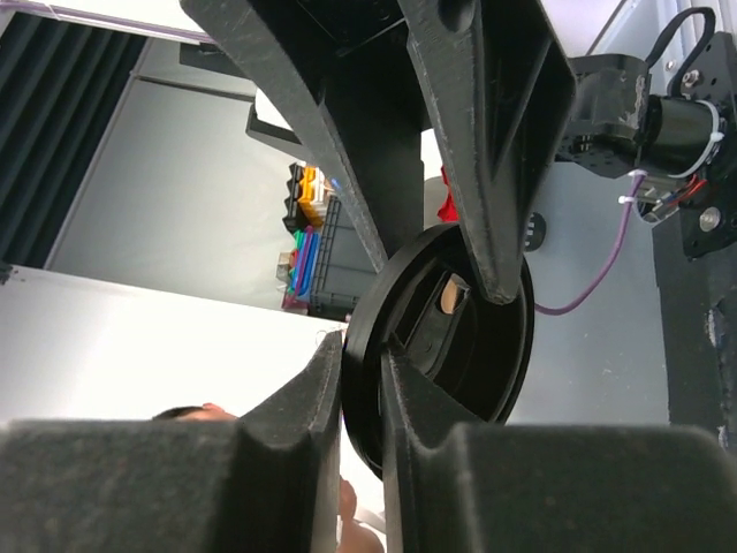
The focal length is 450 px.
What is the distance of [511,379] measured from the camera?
0.181 m

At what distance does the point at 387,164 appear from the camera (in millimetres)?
160

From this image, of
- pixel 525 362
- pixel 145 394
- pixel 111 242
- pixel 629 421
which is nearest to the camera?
pixel 525 362

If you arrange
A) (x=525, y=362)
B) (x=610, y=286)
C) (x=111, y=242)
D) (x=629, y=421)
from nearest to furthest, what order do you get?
(x=525, y=362) < (x=629, y=421) < (x=610, y=286) < (x=111, y=242)

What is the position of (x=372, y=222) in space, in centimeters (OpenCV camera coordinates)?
(0.1, -1.9, 14.8)

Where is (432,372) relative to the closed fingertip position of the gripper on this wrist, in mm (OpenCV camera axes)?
(26, 16, 24)

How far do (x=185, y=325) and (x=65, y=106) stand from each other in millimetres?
1479

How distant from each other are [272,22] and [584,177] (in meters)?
0.597

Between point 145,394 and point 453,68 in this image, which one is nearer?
point 453,68

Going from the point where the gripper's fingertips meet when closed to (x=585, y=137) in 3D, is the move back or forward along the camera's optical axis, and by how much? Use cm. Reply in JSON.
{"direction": "forward", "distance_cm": 20.8}

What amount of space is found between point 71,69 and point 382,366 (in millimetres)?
3293

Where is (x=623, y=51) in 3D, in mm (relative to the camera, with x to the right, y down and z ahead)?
(328, -296, 576)

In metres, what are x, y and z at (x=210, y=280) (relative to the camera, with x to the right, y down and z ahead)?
(-0.874, -0.006, 2.488)

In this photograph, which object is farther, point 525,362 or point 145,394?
point 145,394

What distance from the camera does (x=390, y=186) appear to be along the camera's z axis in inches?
6.28

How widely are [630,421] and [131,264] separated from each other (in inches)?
102.90

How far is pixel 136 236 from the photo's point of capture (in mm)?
2560

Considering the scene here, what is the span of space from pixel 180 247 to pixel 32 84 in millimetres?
1068

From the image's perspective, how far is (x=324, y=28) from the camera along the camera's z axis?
0.143 m

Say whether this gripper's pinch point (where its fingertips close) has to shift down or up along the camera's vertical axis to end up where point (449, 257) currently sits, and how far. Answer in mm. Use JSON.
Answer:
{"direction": "up", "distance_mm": 27}

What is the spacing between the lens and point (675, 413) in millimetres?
377

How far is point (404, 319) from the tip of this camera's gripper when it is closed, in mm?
16

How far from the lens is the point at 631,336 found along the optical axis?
456 mm

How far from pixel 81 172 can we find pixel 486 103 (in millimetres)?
3148

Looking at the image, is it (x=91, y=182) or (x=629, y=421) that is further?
(x=91, y=182)

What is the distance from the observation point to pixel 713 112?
36.8cm

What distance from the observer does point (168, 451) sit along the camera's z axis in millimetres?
32
